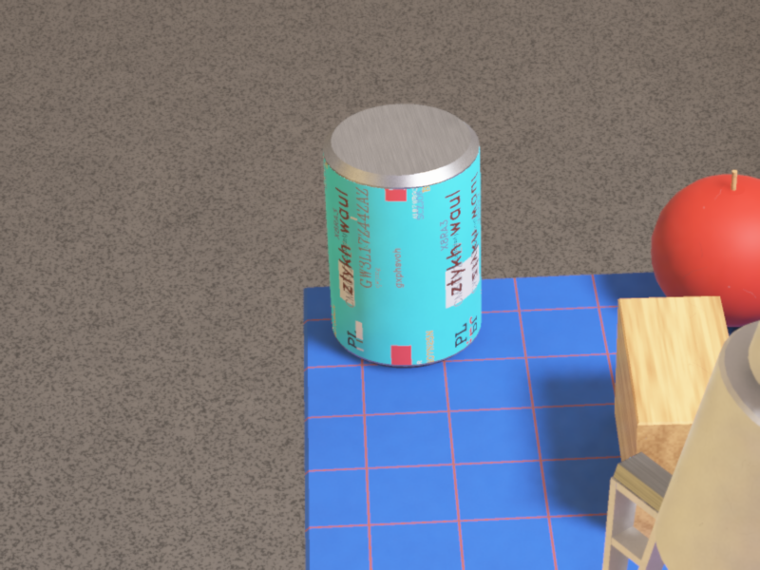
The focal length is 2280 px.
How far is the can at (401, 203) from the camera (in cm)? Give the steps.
Actual span ≈ 12.7 cm
Edge pixels: (400, 104), (405, 368)
Span in pixels = √((405 − 400)² + (368 − 104)²) = 264 px
Depth = focal length × actual span / span in pixels = 2280 × 12.7 / 264 = 109.7 cm
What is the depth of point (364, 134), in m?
1.079
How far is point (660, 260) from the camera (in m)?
1.108
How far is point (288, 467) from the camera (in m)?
2.479
